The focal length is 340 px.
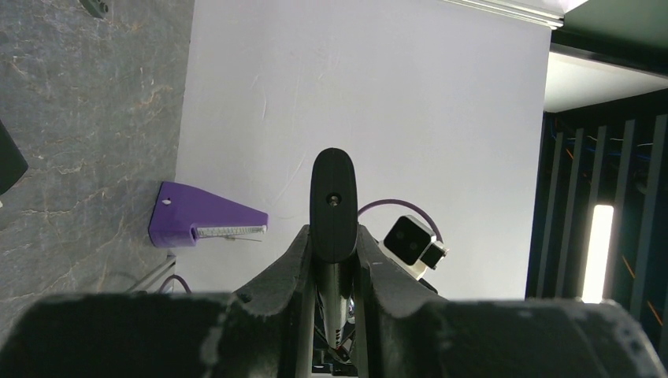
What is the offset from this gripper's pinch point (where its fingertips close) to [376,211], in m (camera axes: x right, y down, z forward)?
(0.098, 0.037, 0.717)

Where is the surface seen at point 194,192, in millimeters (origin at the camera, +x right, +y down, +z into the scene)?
(-272, 6, 634)

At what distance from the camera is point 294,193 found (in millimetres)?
821

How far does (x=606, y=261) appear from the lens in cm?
270.5

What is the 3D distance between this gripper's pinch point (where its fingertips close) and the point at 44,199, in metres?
0.299

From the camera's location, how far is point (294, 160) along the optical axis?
81.9cm

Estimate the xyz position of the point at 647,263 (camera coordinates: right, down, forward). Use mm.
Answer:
(2252, 543, 2451)

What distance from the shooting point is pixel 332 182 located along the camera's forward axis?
0.106m

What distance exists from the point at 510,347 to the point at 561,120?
3.876 m

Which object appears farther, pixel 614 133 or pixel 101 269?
pixel 614 133

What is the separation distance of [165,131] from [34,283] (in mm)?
373

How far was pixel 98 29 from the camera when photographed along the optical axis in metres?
0.353

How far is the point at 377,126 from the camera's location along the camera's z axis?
2.814 feet

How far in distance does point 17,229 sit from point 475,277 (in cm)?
93.1

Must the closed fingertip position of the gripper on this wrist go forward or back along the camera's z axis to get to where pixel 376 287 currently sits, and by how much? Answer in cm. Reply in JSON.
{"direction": "back", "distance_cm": 6.6}

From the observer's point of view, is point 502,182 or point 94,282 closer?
point 94,282

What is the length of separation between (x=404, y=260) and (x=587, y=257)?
3.229 meters

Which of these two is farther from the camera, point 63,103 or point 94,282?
point 94,282

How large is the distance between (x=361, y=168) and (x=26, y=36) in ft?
2.188

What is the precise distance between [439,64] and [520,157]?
0.345 metres

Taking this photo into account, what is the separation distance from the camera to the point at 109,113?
0.396 m

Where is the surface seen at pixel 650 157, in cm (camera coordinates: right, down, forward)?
(236.1, -24.4, 255.0)

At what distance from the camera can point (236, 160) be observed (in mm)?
790

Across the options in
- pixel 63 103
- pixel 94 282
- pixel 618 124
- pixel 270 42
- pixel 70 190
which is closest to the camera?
pixel 63 103

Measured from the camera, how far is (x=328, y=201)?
0.345ft

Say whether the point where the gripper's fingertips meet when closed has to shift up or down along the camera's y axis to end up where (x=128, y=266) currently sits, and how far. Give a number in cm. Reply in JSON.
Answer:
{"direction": "down", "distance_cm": 9.6}

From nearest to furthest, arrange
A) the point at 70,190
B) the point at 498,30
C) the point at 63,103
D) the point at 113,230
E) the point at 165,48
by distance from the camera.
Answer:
1. the point at 63,103
2. the point at 70,190
3. the point at 113,230
4. the point at 165,48
5. the point at 498,30
